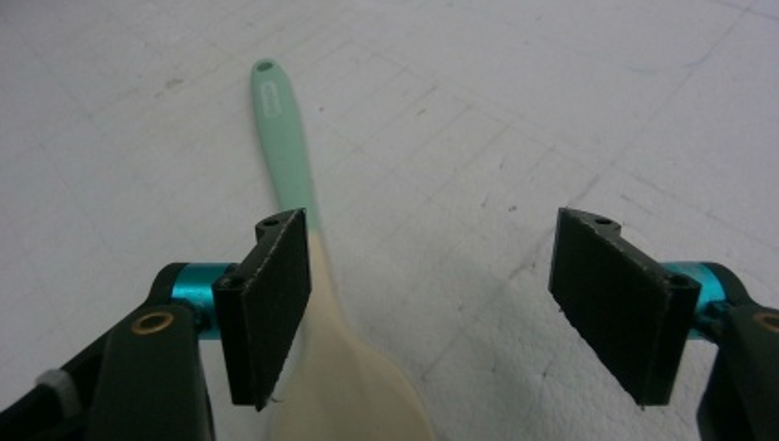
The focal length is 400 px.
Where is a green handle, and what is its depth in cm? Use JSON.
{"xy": [276, 114], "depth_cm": 17.8}
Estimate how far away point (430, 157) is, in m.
0.158
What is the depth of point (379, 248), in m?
0.137
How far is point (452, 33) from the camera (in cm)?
20.1
